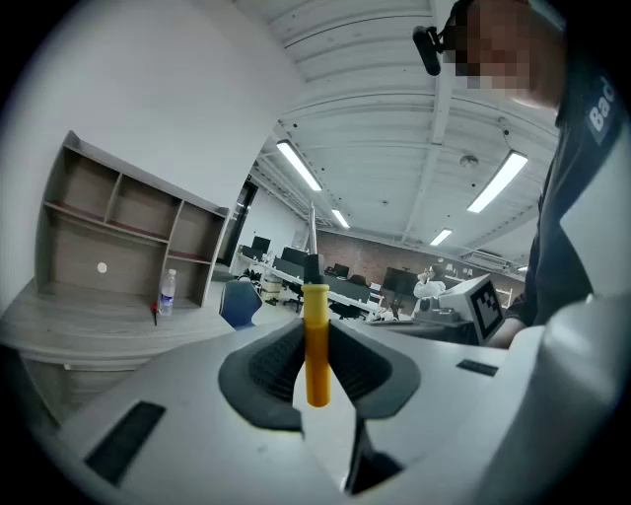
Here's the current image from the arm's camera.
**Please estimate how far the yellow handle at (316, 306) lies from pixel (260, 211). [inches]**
Somewhere around 173.0 in.

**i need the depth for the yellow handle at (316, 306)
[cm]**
I'd say 10.7 cm.

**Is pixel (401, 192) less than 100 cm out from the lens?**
no

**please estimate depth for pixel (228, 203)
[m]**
0.850 m.

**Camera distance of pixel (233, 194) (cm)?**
About 86.5 cm.

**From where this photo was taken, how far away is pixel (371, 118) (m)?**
Its depth is about 1.305 m.

